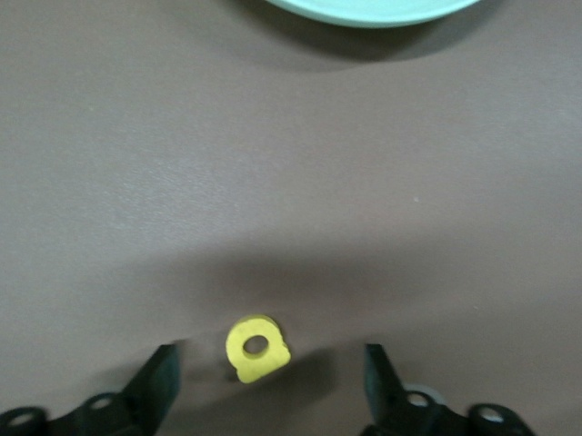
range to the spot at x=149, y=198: 15.9 cm
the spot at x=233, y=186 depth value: 16.4 cm
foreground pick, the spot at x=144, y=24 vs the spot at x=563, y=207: The spot at x=144, y=24
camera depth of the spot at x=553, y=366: 18.2 cm
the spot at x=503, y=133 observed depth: 18.3 cm
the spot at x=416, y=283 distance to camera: 17.3 cm
